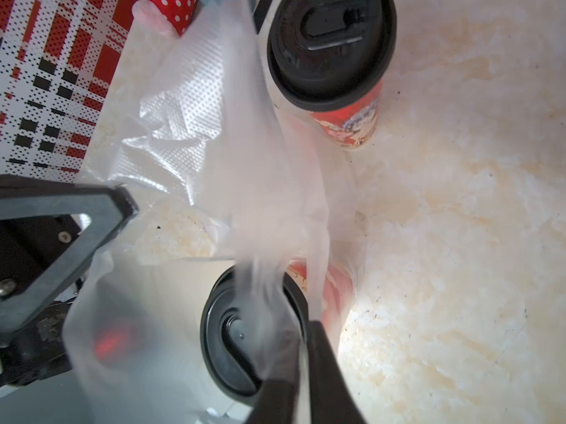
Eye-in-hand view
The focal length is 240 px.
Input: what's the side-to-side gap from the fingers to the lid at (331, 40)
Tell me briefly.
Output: 1.8 centimetres to the right, more or less.
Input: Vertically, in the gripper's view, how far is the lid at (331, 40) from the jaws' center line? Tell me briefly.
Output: Approximately 10.9 centimetres up.
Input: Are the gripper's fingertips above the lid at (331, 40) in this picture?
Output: No.
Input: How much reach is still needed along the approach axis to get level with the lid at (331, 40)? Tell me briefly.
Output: Roughly 11.2 centimetres.
